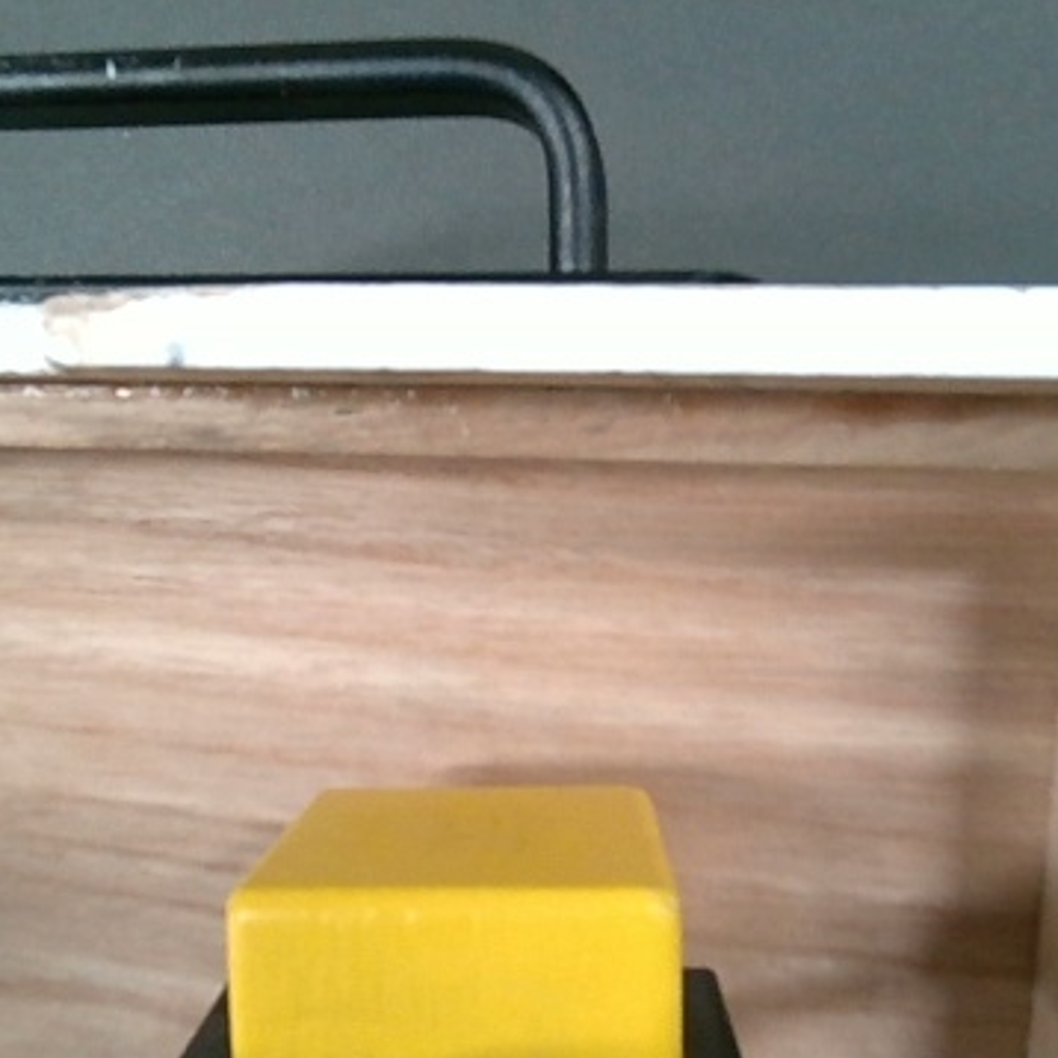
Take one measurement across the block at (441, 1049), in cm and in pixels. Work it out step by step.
True size ~ 4.7 cm
Edges: (234, 1049), (678, 1049)
Apparent size = 678 - 234 = 444 px
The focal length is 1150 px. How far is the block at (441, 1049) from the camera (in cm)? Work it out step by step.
Distance = focal length * true size / apparent size = 1150 * 4.7 / 444 = 12.2 cm
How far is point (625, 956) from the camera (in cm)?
12.1
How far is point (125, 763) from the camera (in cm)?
21.3
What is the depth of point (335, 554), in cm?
20.3
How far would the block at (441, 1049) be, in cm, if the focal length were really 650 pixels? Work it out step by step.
Distance = focal length * true size / apparent size = 650 * 4.7 / 444 = 6.9 cm
